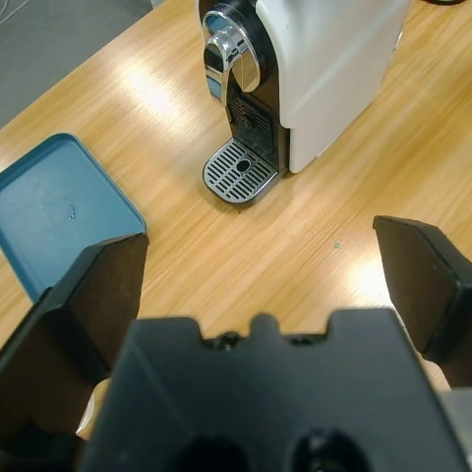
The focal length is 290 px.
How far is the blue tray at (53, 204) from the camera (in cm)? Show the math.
Actual size ≈ 17.2 cm
Edge pixels: (0, 245), (109, 176)
Size in the image = √((109 − 0)² + (245 − 176)²) = 129 px
Depth = focal length × actual size ÷ size in the image = 290 × 17.2 ÷ 129 = 38.7 cm
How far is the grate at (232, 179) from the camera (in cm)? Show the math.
Actual size ≈ 7.3 cm
Edge pixels: (218, 195), (255, 154)
Size in the image = √((255 − 218)² + (195 − 154)²) = 55 px
Depth = focal length × actual size ÷ size in the image = 290 × 7.3 ÷ 55 = 38.5 cm
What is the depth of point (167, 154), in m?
0.42
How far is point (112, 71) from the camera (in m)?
0.48
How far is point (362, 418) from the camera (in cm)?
4.3
